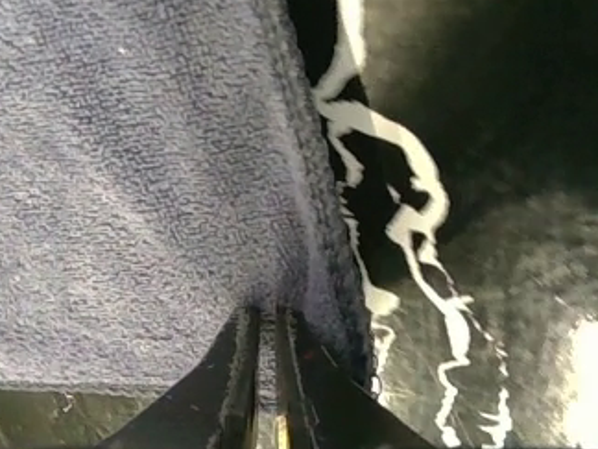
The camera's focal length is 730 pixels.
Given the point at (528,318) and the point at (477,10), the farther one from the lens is the point at (528,318).
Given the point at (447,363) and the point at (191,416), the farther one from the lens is the point at (447,363).
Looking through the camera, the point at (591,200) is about 11.6 centimeters away.
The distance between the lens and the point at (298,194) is 13.3 centimeters.
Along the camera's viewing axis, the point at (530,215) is 12.1 centimeters out.
